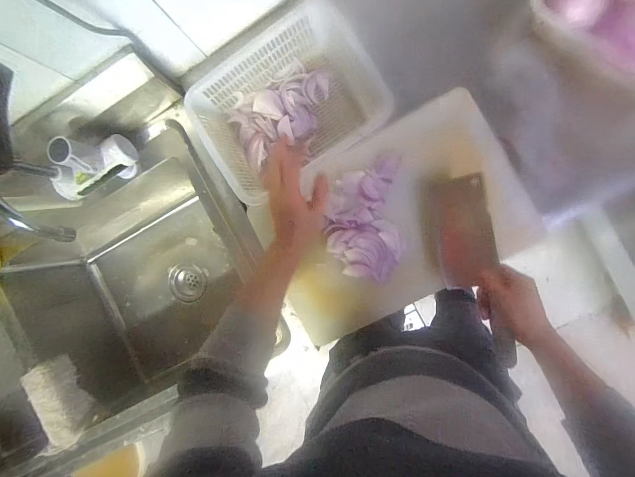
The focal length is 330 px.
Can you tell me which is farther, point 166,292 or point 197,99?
point 166,292

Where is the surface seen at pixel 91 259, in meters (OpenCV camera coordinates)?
(-0.634, 0.059, 0.928)

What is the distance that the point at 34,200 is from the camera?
606mm

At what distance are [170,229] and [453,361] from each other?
796 millimetres

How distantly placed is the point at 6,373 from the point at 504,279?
1.41 metres

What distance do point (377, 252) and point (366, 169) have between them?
0.474ft

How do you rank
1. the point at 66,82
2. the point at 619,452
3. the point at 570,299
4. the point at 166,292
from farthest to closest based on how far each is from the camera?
the point at 570,299
the point at 166,292
the point at 66,82
the point at 619,452

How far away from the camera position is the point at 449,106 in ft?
1.80

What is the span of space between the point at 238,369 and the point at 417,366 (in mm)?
263

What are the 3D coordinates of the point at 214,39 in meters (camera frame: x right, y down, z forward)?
(-0.199, -0.384, 0.643)

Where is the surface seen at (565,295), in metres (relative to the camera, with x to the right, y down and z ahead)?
(0.956, 0.220, 1.256)

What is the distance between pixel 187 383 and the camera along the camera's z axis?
1.273 ft

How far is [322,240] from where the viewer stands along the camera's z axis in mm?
582

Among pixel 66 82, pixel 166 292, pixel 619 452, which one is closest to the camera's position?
pixel 619 452

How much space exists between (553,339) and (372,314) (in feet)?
0.84

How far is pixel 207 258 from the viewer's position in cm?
92.1

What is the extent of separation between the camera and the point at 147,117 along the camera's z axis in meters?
0.68

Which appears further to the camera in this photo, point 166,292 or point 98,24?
point 166,292

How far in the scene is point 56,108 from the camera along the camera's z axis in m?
0.57

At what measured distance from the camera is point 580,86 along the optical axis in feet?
1.78

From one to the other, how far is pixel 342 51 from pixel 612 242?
1199 mm

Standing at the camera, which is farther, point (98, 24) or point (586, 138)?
point (586, 138)

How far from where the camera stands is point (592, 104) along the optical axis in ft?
1.79
